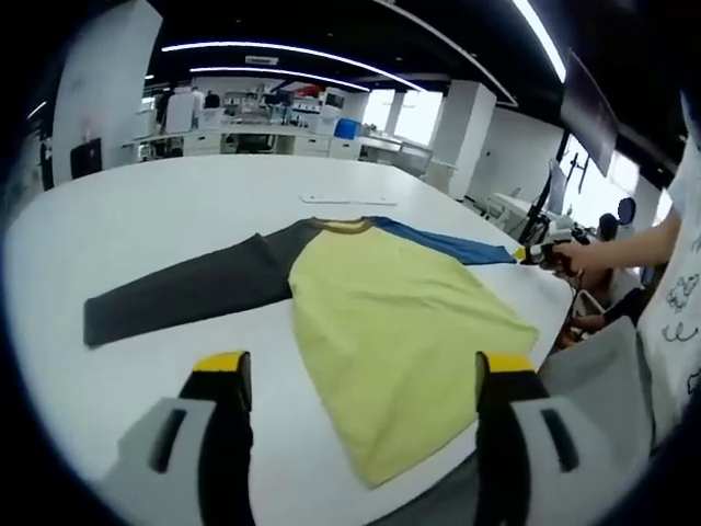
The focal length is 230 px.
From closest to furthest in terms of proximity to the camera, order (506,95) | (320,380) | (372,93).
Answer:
(320,380), (506,95), (372,93)

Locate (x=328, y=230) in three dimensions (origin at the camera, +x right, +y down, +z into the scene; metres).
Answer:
(-0.064, -0.051, 0.444)

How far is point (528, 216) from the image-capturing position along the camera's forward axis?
0.88m

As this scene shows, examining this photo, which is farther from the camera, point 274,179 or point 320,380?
point 274,179

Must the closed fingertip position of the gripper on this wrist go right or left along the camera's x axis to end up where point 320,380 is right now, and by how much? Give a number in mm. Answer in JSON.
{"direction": "left", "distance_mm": 37}

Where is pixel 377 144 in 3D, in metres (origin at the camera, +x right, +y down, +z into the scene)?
(0.238, -1.625, 3.052)

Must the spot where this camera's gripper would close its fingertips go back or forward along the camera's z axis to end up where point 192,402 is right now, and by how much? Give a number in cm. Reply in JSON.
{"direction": "back", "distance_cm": 7.1}

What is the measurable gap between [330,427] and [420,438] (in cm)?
8.5

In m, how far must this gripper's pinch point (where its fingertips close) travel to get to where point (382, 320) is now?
0.17

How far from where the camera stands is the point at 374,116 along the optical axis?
6.24 m

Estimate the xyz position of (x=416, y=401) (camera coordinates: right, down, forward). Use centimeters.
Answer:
(5.7, 14.8, 19.8)

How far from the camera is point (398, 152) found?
111.59 inches

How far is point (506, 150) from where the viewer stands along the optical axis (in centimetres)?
397.9

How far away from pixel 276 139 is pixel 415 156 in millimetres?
1885

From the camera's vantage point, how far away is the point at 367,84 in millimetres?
5899

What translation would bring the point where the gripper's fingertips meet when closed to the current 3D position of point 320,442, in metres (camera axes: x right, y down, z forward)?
(-0.032, 0.106, 0.022)

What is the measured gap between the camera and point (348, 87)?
19.617 feet

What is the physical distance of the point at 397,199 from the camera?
745mm

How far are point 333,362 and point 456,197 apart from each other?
4935 millimetres

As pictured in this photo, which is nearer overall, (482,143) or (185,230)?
(185,230)

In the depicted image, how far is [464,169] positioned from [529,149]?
64.64 inches

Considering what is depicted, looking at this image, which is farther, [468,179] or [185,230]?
[468,179]

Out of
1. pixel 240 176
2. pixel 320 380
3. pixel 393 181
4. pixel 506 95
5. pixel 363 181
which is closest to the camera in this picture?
pixel 320 380

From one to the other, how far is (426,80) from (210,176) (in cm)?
594.2

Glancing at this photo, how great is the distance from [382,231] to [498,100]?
549.2 cm

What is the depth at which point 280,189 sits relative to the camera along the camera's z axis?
23.66 inches

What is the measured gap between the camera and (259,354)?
20.5cm
